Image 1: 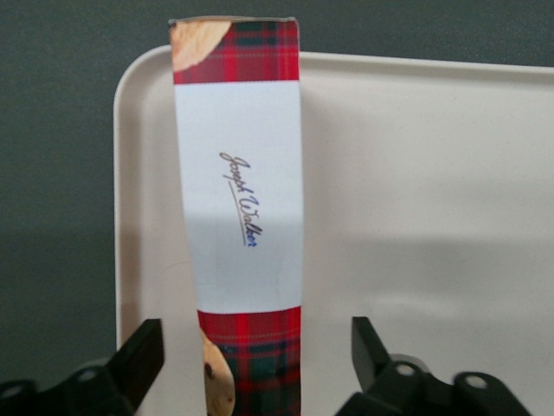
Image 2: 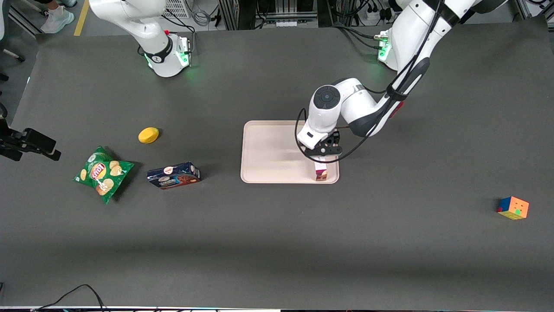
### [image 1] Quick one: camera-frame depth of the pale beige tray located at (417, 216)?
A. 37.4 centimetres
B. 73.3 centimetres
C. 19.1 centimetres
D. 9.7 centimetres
C

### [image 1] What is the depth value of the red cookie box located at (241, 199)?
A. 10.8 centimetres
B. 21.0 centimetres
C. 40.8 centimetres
A

